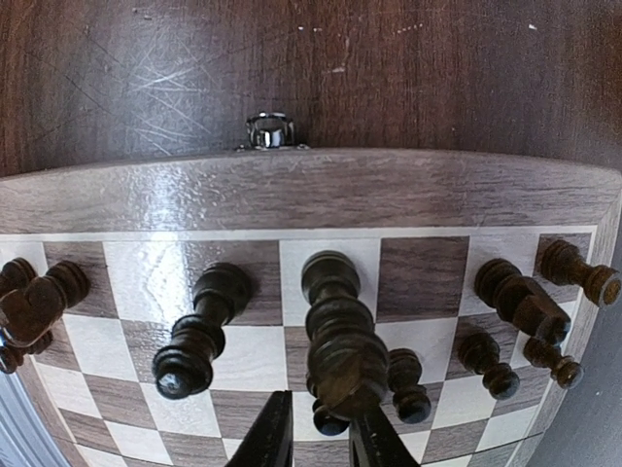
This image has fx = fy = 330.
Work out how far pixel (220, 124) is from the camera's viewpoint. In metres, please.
0.110 m.

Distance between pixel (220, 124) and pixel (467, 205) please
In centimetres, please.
8.9 cm.

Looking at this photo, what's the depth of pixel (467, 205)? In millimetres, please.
97 mm.

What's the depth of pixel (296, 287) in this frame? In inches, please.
4.0 in.

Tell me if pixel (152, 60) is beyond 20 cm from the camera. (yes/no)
No.

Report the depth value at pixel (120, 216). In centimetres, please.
9.3 cm.

